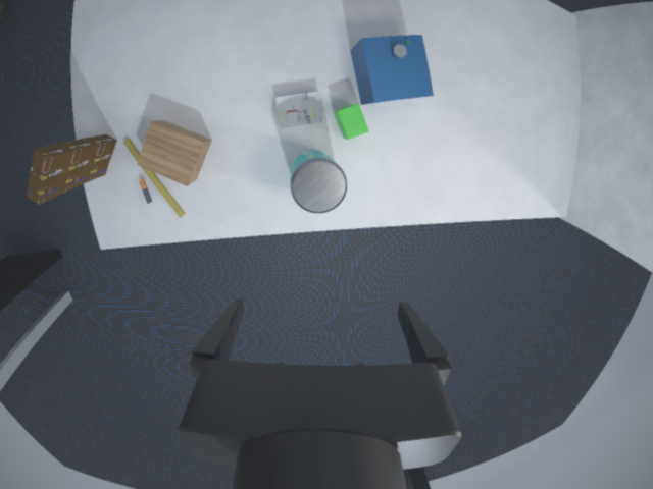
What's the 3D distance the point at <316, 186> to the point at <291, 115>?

14 centimetres

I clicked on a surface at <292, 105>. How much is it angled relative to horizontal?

25 degrees

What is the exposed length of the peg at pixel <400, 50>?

1 centimetre

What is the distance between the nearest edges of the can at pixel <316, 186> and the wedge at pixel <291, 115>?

4 centimetres

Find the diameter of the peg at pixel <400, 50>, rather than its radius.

2 centimetres

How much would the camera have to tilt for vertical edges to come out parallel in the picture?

65 degrees

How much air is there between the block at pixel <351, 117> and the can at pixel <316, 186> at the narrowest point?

4 centimetres

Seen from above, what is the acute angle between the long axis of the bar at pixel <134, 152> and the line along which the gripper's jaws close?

56 degrees

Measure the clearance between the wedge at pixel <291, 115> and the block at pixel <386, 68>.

6 centimetres

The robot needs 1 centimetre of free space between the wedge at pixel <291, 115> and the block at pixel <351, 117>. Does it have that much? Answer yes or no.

yes

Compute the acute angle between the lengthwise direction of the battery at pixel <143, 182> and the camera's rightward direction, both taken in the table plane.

77 degrees

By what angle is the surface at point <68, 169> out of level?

90 degrees

